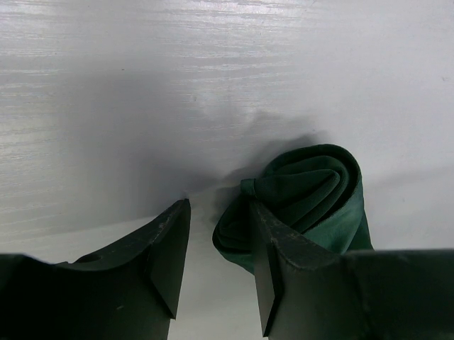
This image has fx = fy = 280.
Input: How close are the fingertips to the cloth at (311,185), distance-wise (mm)?
Output: Approximately 51 millimetres.
